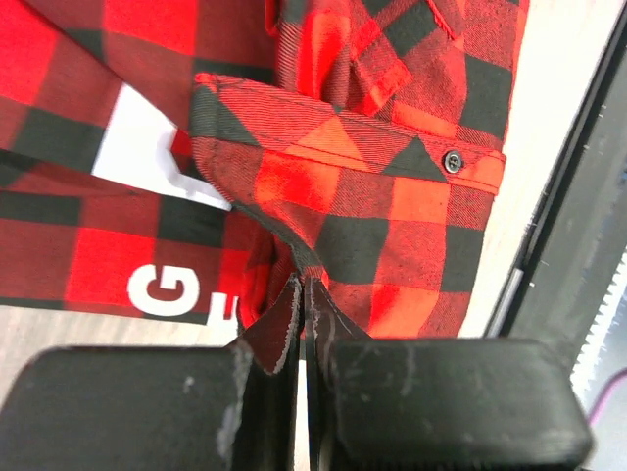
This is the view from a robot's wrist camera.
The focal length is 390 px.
1. What is the distance between the white neck label at [147, 147] and the cuff button at [452, 162], measured point to point?
15.7 cm
2. Estimate the distance that separates pixel [428, 446] and pixel [180, 106].
19.1 cm
3. Determine the additional camera distance of the cuff button at [452, 162] over pixel [84, 128].
3.1 cm
4. How far apart, point to point, are pixel [211, 250] and pixel [333, 71]?
12.2 cm
5. Farther one, pixel [205, 225] or pixel [333, 71]?
Pixel [205, 225]
6. Which is the closer of the two, the white neck label at [147, 147] or pixel [211, 250]?
The white neck label at [147, 147]
7. Guess how far pixel [180, 106] is from the lens.
18.6 cm
8. Is pixel [9, 140] further away from the camera than pixel [428, 446]? Answer yes or no.
Yes
